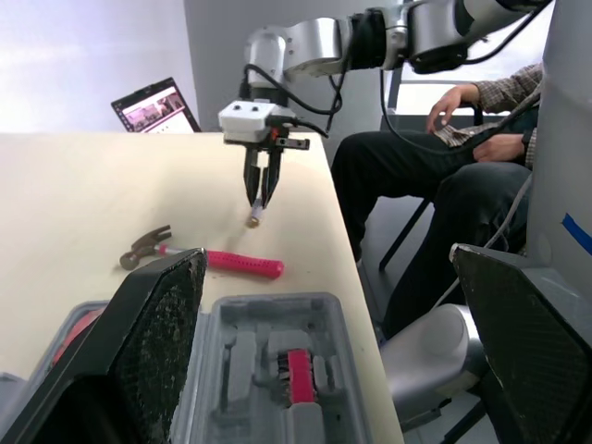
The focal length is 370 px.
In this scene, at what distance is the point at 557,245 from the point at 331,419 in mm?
195

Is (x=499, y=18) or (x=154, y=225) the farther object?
(x=154, y=225)

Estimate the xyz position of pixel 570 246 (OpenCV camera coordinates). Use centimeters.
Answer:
(17.2, 1.7, 23.0)

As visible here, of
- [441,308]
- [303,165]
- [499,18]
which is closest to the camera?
[499,18]

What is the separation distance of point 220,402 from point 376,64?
0.370 metres

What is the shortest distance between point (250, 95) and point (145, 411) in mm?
375

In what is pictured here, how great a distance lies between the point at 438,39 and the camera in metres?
0.359

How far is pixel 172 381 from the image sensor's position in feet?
0.243

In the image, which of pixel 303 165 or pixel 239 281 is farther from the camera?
pixel 303 165

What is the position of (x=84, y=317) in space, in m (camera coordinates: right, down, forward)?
(-0.186, 0.085, 0.313)

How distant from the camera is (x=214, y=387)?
0.875 feet

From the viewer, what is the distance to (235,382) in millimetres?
271

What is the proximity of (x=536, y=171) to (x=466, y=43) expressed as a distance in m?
0.161

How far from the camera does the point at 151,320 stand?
66 millimetres

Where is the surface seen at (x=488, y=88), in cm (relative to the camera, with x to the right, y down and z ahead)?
(59.0, -41.0, 112.5)

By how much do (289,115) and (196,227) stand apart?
18.7 cm

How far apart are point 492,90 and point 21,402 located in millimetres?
1291

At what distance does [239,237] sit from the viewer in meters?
0.442

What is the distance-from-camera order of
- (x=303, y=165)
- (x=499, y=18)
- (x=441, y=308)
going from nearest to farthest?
1. (x=499, y=18)
2. (x=441, y=308)
3. (x=303, y=165)

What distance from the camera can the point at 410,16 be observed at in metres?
0.370

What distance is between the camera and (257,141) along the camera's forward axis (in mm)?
365

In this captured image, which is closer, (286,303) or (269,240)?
(286,303)

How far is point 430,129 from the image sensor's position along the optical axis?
1126 millimetres
